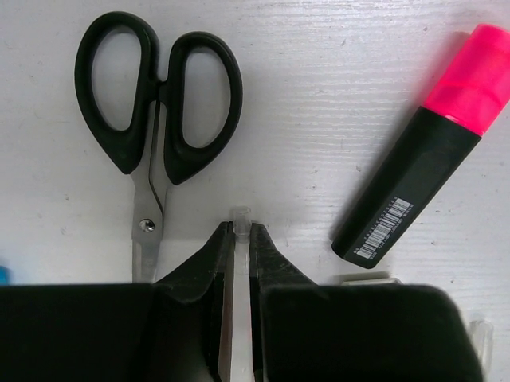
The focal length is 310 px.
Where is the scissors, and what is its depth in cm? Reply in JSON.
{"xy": [131, 147], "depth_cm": 12.9}
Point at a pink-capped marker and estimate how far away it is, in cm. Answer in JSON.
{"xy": [464, 103], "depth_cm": 11.2}
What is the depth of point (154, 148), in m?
0.131
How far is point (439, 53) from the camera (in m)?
0.120
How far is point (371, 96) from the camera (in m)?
0.126
